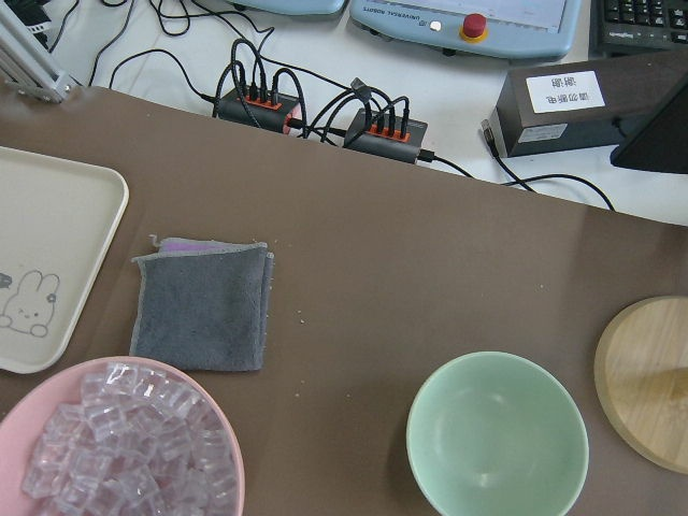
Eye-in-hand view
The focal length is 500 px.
need distance the spot at [119, 426] to the spot at [663, 275]
Use cm.
Around 49.3 centimetres.
Any idea how far the spot at [55, 311] is from the spot at [32, 52], in cm?
Around 26.8 centimetres.
How far is the spot at [466, 200] away from the spot at [237, 119], in cm?
Around 31.9 centimetres.
Compute the depth of the spot at [466, 200] in camera coordinates. Use cm.
Around 50.1 centimetres.
